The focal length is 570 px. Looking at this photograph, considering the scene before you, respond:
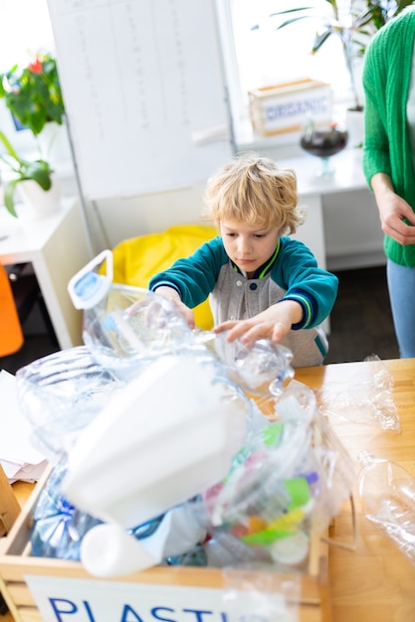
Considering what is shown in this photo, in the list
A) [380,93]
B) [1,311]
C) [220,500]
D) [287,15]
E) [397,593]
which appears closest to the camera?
[220,500]

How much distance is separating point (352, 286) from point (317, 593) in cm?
229

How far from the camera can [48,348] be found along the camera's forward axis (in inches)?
104

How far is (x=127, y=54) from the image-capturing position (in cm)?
198

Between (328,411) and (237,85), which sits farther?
(237,85)

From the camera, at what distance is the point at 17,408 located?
3.43ft

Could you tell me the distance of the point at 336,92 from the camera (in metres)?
2.66

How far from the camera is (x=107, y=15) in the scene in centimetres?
193

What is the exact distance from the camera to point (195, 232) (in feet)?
7.49

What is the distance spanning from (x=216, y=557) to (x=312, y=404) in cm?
20

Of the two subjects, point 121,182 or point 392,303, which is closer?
point 392,303

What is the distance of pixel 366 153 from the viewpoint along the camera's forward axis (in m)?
1.27

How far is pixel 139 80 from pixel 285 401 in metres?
1.64

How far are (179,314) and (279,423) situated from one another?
25 centimetres

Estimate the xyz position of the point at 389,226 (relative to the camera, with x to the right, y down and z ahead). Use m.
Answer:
(0.35, -0.16, 1.08)

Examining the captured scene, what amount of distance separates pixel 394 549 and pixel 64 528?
0.42 metres

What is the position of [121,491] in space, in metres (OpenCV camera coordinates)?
(-0.08, 0.16, 0.51)

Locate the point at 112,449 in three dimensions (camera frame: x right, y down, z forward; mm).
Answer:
(-83, 122, 501)

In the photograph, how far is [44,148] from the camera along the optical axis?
260cm

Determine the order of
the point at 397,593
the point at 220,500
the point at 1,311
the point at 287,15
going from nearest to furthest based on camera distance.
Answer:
the point at 220,500 → the point at 397,593 → the point at 1,311 → the point at 287,15

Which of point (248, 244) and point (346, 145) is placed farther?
point (346, 145)

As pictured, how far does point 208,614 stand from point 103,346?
0.36m

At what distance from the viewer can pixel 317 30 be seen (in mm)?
2223
